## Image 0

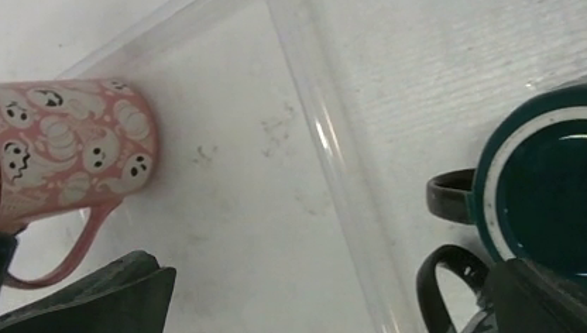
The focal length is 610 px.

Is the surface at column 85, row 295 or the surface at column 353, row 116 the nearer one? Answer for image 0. surface at column 85, row 295
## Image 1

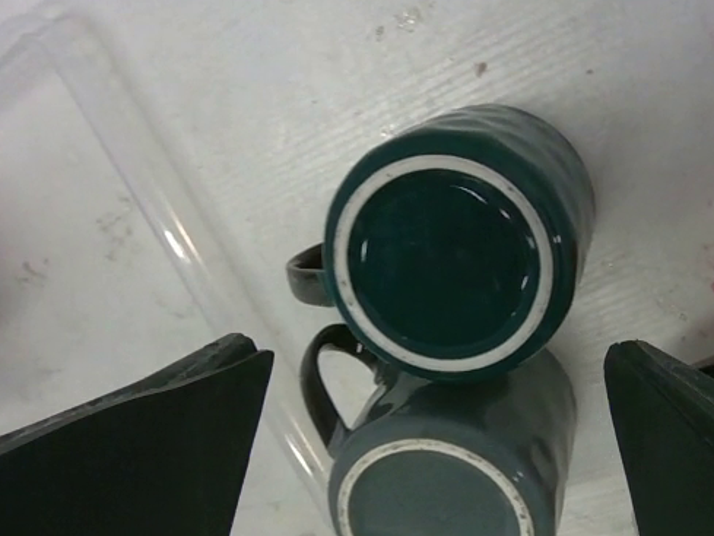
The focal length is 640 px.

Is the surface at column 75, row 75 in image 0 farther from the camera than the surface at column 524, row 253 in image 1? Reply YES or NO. YES
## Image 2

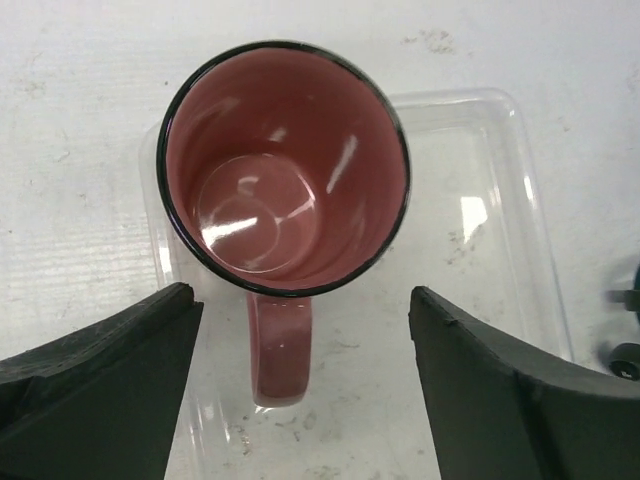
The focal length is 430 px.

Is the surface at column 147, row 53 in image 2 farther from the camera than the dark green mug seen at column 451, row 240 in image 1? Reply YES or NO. YES
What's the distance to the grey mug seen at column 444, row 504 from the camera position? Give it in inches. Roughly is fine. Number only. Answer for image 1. 8
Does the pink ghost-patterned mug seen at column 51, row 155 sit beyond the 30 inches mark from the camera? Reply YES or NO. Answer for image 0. NO
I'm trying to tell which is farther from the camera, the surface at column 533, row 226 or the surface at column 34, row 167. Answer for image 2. surface at column 533, row 226
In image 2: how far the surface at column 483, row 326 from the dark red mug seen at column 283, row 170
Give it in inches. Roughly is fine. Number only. 7
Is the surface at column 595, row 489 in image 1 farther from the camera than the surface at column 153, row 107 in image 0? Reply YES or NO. NO
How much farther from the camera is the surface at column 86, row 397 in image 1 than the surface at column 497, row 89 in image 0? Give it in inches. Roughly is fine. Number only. 4
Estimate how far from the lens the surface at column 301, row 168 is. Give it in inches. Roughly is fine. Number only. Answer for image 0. 15
